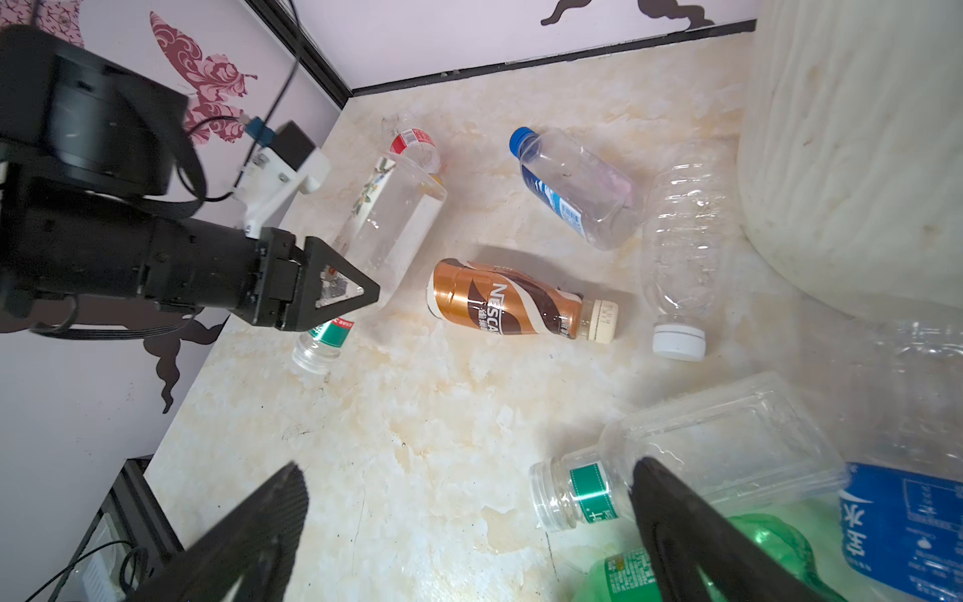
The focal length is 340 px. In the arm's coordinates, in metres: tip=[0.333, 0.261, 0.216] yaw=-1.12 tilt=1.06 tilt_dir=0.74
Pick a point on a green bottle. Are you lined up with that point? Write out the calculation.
Green bottle: pixel (620, 580)
Spot straight below the gripper: (580, 491)
Error right in the picture ≈ 0.015 m
Error up in the picture ≈ -0.041 m
Picture right, in the arm's axes = (cos(yaw), sin(yaw)) = (cos(-1.12), sin(-1.12)) = (0.436, -0.900)
Picture up, in the arm's axes = (-sin(yaw), cos(yaw)) = (0.900, 0.436)
Move = error right * picture right + error up * picture up = 0.015 * (0.436, -0.900) + (-0.041) * (0.900, 0.436) = (-0.030, -0.031) m
Target = tip + move = (0.333, 0.261) + (-0.030, -0.031) = (0.303, 0.230) m
Distance to move = sqrt((-0.030)^2 + (-0.031)^2) = 0.043 m
Lined up (within 0.02 m)? 0.043 >= 0.02, so no
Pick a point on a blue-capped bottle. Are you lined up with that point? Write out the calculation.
Blue-capped bottle: pixel (587, 191)
Spot straight below the gripper: (580, 491)
Error right in the picture ≈ 0.042 m
Error up in the picture ≈ 0.208 m
Picture right, in the arm's axes = (cos(yaw), sin(yaw)) = (cos(-1.12), sin(-1.12)) = (0.436, -0.900)
Picture up, in the arm's axes = (-sin(yaw), cos(yaw)) = (0.900, 0.436)
Move = error right * picture right + error up * picture up = 0.042 * (0.436, -0.900) + 0.208 * (0.900, 0.436) = (0.206, 0.053) m
Target = tip + move = (0.333, 0.261) + (0.206, 0.053) = (0.539, 0.314) m
Distance to move = sqrt(0.206^2 + 0.053^2) = 0.213 m
Lined up (within 0.02 m)? 0.213 >= 0.02, so no
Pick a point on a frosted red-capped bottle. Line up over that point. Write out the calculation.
Frosted red-capped bottle: pixel (406, 139)
Spot straight below the gripper: (580, 491)
Error right in the picture ≈ -0.151 m
Error up in the picture ≈ 0.362 m
Picture right, in the arm's axes = (cos(yaw), sin(yaw)) = (cos(-1.12), sin(-1.12)) = (0.436, -0.900)
Picture up, in the arm's axes = (-sin(yaw), cos(yaw)) = (0.900, 0.436)
Move = error right * picture right + error up * picture up = -0.151 * (0.436, -0.900) + 0.362 * (0.900, 0.436) = (0.260, 0.294) m
Target = tip + move = (0.333, 0.261) + (0.260, 0.294) = (0.593, 0.555) m
Distance to move = sqrt(0.260^2 + 0.294^2) = 0.392 m
Lined up to begin with (within 0.02 m)? 0.392 >= 0.02, so no
